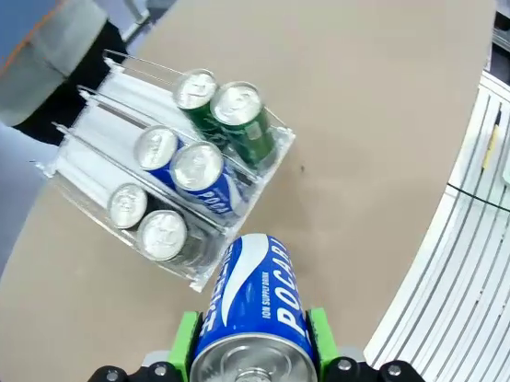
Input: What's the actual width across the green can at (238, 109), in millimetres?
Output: My estimate is 47 mm.
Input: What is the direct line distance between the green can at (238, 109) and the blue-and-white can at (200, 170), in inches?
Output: The distance is about 2.9 in.
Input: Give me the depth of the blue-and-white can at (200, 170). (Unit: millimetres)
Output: Approximately 312 mm.
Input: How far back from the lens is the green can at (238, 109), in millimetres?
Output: That's 319 mm.
